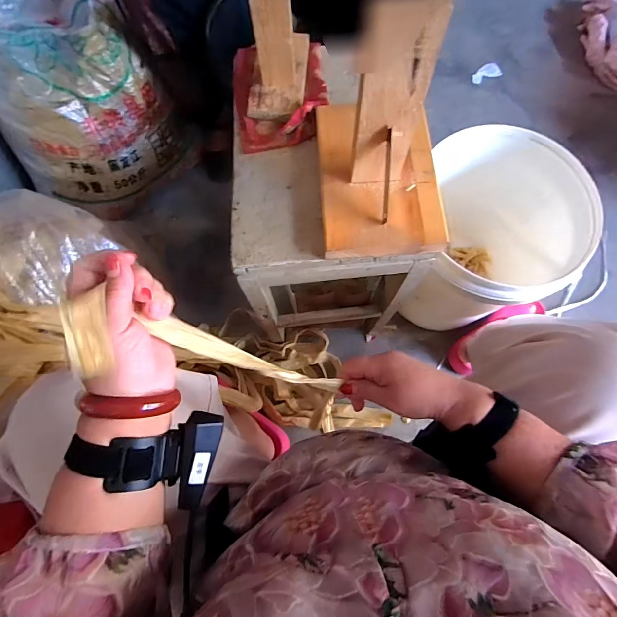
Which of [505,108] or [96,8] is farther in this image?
[505,108]

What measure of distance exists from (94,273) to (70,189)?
0.685m

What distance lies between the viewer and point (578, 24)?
3.644 feet

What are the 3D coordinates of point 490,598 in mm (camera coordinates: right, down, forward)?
(96, 153, 195)

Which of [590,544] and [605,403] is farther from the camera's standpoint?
[605,403]

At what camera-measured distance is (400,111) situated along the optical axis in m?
0.337

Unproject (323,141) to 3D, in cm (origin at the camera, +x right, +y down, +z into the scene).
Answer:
(1.9, -21.0, 45.8)

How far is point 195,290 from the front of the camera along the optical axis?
0.929 metres

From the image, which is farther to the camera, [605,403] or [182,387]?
[182,387]

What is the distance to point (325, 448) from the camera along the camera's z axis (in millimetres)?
406

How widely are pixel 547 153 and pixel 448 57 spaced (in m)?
0.758

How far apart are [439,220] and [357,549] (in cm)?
33.3

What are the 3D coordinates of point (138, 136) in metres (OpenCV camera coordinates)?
(-0.374, -0.380, 0.811)

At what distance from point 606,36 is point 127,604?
5.257ft

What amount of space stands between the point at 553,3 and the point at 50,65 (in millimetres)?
1477

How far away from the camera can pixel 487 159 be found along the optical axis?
737mm

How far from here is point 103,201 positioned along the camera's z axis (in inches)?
33.58

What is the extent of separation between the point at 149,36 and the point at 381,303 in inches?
26.53

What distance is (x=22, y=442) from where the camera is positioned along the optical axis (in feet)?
1.236

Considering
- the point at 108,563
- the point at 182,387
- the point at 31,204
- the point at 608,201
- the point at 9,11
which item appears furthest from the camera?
the point at 608,201

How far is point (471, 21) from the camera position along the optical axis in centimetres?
117.6

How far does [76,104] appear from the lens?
73.3cm

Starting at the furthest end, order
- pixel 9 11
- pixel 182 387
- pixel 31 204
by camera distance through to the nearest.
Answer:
pixel 9 11, pixel 31 204, pixel 182 387
